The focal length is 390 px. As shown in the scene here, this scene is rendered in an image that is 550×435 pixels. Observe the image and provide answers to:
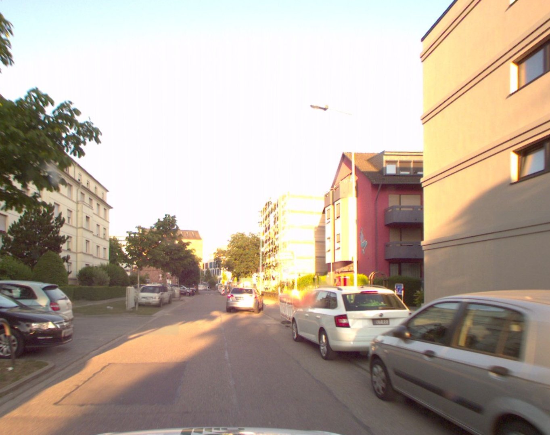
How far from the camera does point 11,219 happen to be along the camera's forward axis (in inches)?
1157

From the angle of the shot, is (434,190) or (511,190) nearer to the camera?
(511,190)

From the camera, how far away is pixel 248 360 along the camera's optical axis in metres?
7.26

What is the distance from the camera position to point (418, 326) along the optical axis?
17.1 ft

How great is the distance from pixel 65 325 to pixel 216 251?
5961cm

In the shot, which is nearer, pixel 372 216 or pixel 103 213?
pixel 372 216

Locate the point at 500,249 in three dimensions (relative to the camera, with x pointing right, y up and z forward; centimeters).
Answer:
(743, -119, 1483)

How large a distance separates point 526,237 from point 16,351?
14.7 m

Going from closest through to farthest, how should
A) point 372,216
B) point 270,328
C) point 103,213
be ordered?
point 270,328 → point 372,216 → point 103,213

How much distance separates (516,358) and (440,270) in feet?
51.9

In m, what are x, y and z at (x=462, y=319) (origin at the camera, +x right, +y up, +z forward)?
(1.75, -0.99, 4.00)

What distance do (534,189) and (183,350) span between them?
11.7 metres

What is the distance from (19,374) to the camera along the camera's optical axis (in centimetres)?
526

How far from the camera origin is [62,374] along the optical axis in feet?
19.1

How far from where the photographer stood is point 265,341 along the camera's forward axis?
9.66 metres

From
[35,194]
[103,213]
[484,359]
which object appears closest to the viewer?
[484,359]

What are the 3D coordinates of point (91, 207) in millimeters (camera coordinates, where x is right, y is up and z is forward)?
(-24024, 1425, 48356)

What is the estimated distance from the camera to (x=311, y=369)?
22.8ft

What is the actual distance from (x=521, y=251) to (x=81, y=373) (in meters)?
13.9

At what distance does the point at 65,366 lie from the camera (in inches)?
249

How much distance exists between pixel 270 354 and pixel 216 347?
4.29 feet

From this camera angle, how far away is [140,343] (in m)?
8.92

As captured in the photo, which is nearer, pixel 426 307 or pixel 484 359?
pixel 484 359
